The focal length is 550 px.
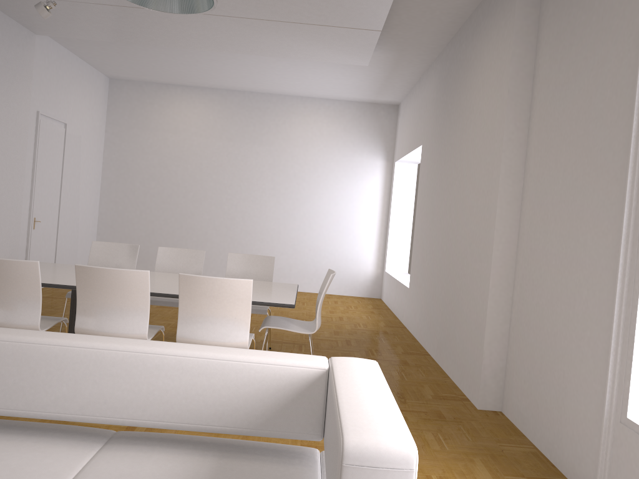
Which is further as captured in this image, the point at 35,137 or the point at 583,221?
the point at 35,137

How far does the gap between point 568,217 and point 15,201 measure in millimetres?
6242

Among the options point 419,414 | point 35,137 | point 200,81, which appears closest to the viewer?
point 419,414

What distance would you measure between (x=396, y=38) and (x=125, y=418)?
5.55 meters

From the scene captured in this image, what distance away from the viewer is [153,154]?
988 centimetres

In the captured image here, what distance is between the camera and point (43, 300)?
706cm

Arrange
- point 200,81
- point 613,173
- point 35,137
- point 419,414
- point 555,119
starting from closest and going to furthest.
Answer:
point 613,173
point 555,119
point 419,414
point 35,137
point 200,81

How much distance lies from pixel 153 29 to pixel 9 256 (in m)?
3.25

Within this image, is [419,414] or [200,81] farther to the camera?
[200,81]

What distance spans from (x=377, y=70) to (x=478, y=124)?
3235 millimetres

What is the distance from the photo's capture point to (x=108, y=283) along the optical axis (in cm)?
352

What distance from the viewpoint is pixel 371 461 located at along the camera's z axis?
126 cm

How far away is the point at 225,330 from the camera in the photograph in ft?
11.8

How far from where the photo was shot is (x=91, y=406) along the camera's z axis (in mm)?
1859

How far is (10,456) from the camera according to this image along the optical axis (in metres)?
1.73

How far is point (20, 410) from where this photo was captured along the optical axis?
1.85m

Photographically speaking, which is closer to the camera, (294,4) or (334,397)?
(334,397)

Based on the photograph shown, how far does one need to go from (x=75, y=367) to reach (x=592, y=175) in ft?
9.30

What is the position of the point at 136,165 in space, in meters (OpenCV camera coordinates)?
(-3.27, -1.11, 9.88)

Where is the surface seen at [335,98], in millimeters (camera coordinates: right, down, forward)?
(283, -2304, 9824)

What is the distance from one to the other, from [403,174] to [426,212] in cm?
308

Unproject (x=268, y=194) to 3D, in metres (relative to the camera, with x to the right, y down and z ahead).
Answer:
(-0.92, -0.59, 9.94)

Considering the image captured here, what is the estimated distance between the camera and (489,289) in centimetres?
423
